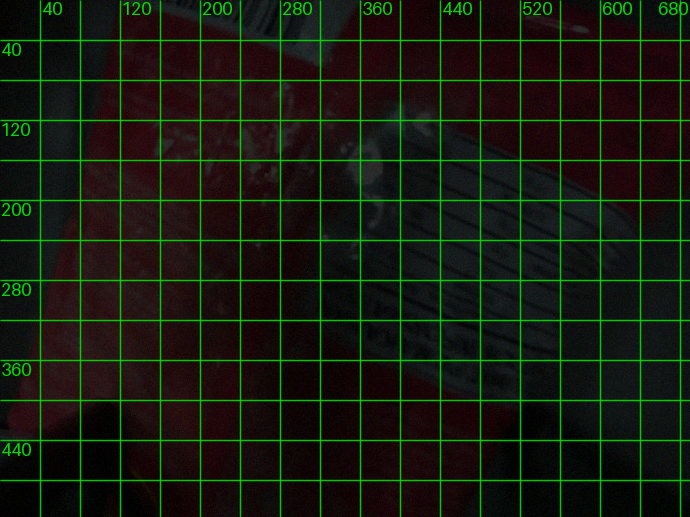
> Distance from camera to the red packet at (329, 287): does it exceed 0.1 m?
no
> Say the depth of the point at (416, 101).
About 0.062 m from the camera.
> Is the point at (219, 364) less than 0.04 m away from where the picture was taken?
no
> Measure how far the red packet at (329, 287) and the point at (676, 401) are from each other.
Roughly 0.077 m.
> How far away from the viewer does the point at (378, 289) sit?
Depth: 0.062 m.
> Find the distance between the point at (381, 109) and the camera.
Approximately 0.063 m.
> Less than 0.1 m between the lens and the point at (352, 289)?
yes
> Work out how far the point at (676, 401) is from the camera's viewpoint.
0.094 m.
